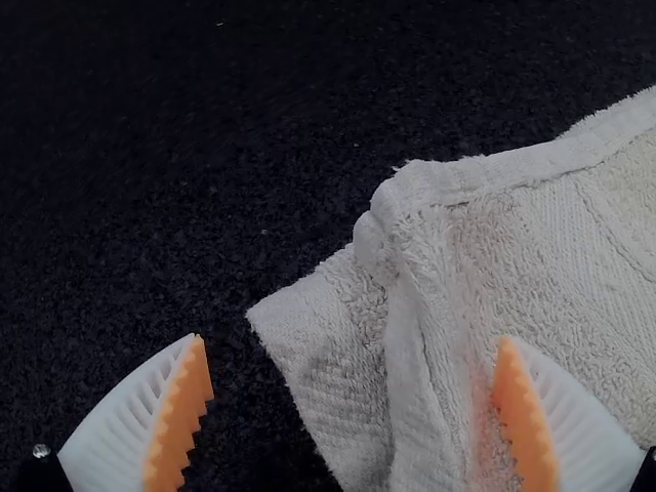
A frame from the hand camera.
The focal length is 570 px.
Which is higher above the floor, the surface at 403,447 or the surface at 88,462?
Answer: surface at 88,462
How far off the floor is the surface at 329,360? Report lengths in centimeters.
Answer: 1.8
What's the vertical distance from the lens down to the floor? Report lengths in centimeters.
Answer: 13.4
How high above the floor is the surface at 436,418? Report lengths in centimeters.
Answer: 2.2
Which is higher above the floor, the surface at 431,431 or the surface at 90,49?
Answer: surface at 431,431
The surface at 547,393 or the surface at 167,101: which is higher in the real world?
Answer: surface at 547,393
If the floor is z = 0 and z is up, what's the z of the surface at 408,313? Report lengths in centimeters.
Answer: 2.0
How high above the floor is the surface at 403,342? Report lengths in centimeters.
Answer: 1.9
